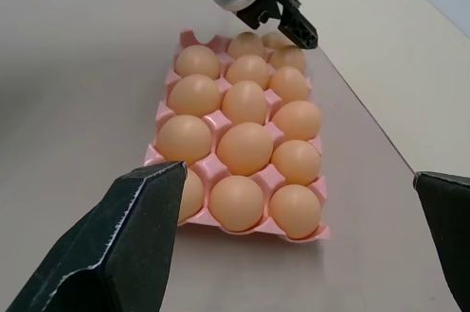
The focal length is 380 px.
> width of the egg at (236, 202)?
The egg at (236, 202): about 3.9 centimeters.
